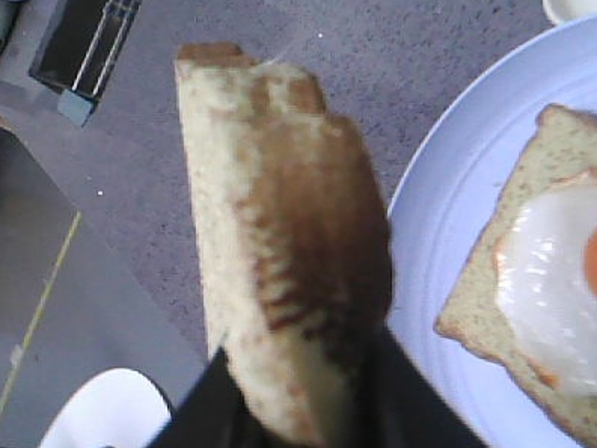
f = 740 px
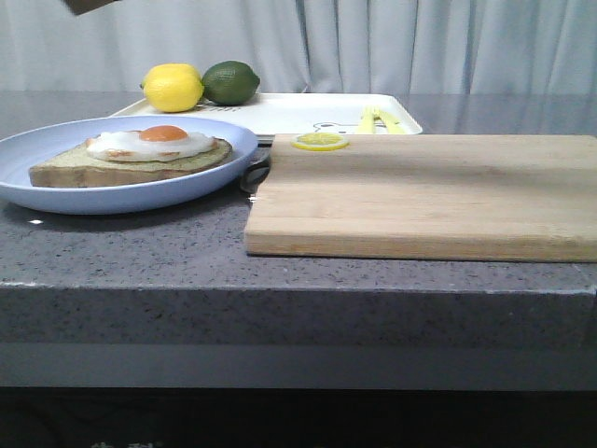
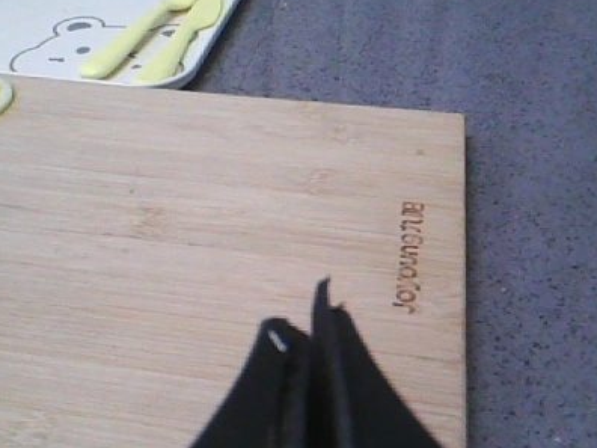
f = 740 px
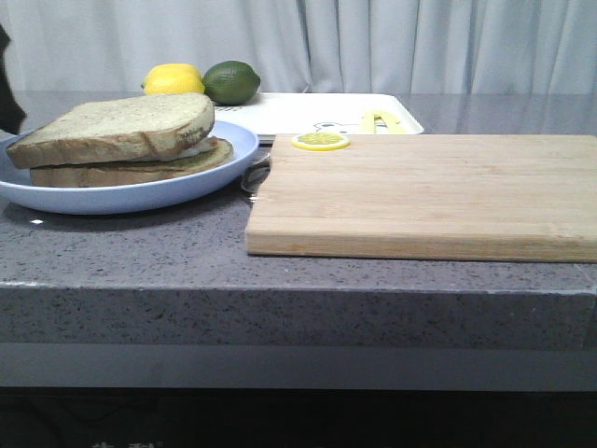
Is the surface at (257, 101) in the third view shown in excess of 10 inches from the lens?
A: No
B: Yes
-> B
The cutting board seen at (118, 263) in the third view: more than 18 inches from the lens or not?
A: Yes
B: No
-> B
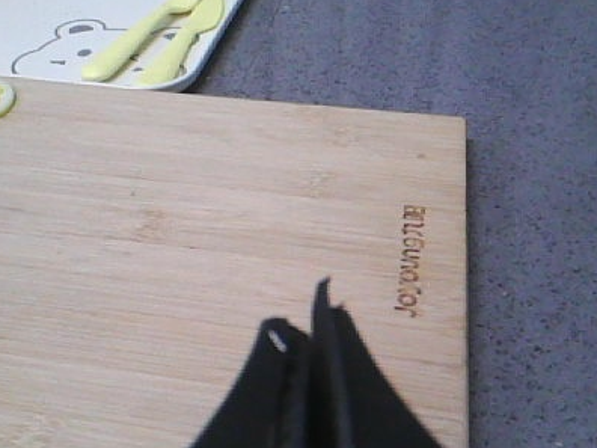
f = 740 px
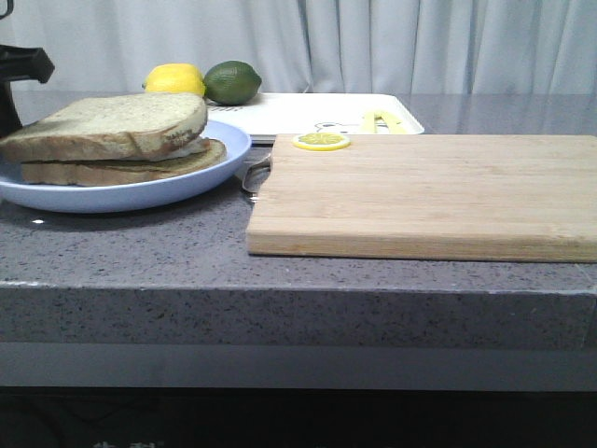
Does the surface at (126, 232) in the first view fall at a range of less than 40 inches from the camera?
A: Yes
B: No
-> A
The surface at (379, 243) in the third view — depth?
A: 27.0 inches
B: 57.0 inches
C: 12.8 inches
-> C
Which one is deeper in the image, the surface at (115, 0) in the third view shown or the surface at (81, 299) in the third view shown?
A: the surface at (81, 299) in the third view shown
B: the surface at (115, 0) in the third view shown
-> B
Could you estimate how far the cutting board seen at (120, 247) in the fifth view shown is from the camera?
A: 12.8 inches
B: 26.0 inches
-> A
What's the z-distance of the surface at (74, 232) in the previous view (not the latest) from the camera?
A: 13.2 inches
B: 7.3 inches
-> A
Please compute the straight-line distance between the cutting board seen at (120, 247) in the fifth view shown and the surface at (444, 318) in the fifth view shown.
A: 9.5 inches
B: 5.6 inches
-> B
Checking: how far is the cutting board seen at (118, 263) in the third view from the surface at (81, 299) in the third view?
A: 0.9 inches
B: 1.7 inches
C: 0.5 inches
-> A
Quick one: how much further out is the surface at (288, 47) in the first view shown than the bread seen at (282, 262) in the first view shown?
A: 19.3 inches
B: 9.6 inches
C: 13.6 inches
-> A
